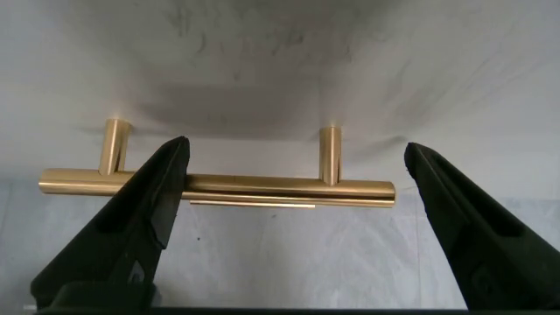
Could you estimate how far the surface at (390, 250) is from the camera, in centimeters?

50.9cm

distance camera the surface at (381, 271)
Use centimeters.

50.3cm

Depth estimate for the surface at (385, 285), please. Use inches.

19.7in

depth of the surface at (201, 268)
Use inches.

19.5in

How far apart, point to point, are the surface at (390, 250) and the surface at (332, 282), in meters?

0.118m

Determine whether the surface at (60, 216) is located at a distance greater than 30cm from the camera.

yes

